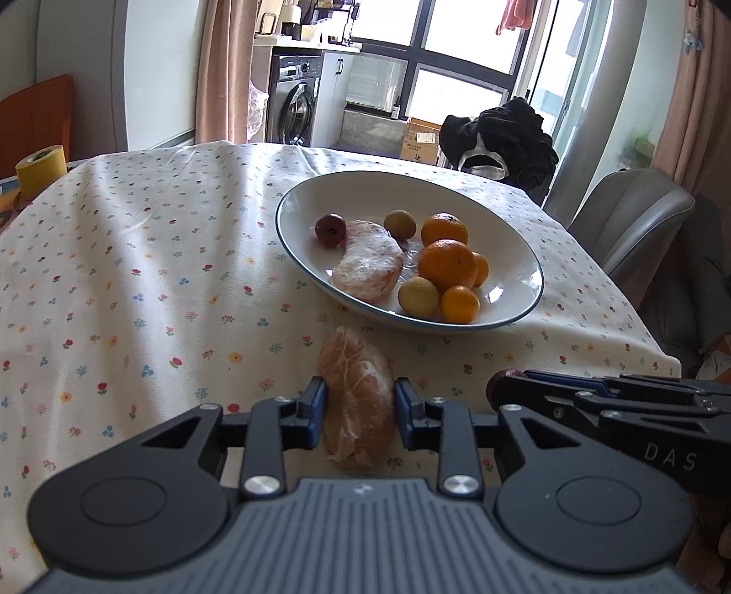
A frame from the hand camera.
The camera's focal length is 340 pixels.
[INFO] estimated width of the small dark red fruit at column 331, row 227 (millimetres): 25
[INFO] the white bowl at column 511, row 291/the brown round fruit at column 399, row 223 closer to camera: white bowl
